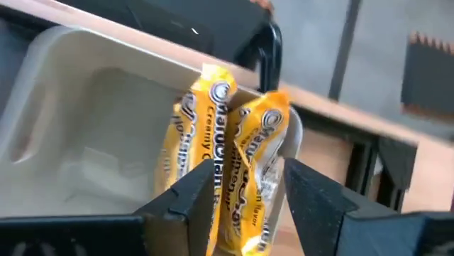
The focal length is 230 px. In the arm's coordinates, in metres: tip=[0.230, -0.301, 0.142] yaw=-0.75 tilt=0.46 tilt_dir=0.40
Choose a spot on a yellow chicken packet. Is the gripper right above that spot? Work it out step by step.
Yellow chicken packet: pixel (194, 142)
Going straight down, the gripper lands at: (229, 160)
Error right in the image ~ -0.026 m
Error up in the image ~ 0.013 m
Image right, in the arm's axes = (cos(yaw), sin(yaw)) = (cos(-0.75), sin(-0.75)) = (0.732, -0.682)
Image up, in the arm's axes = (-sin(yaw), cos(yaw)) = (0.682, 0.732)
Move = error right * image right + error up * image up = -0.026 * (0.732, -0.682) + 0.013 * (0.682, 0.732) = (-0.010, 0.027) m
Target = tip + move = (0.230, -0.301) + (-0.010, 0.027) = (0.220, -0.274) m
Length of the move = sqrt((-0.010)**2 + 0.027**2) = 0.029 m
Lined up (within 0.02 m)? 0.029 >= 0.02, so no
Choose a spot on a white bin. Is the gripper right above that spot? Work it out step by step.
White bin: pixel (84, 121)
Going straight down, the gripper lands at: (229, 160)
Error right in the image ~ -0.130 m
Error up in the image ~ 0.034 m
Image right, in the arm's axes = (cos(yaw), sin(yaw)) = (cos(-0.75), sin(-0.75)) = (0.732, -0.682)
Image up, in the arm's axes = (-sin(yaw), cos(yaw)) = (0.682, 0.732)
Move = error right * image right + error up * image up = -0.130 * (0.732, -0.682) + 0.034 * (0.682, 0.732) = (-0.072, 0.114) m
Target = tip + move = (0.230, -0.301) + (-0.072, 0.114) = (0.158, -0.187) m
Length of the move = sqrt((-0.072)**2 + 0.114**2) = 0.135 m
Lined up (within 0.02 m)? 0.135 >= 0.02, so no
